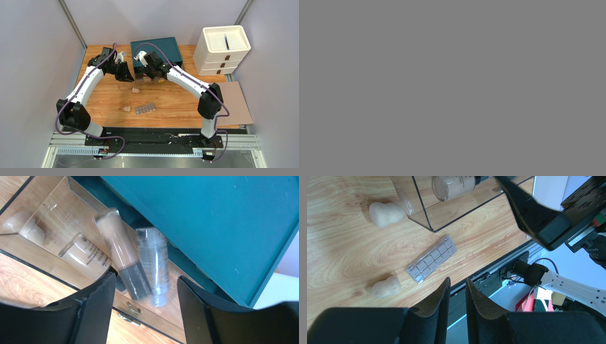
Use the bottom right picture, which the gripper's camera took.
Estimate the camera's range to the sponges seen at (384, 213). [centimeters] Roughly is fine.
23
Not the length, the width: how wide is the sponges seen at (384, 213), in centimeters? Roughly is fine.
4
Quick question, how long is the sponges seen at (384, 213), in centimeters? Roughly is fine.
5
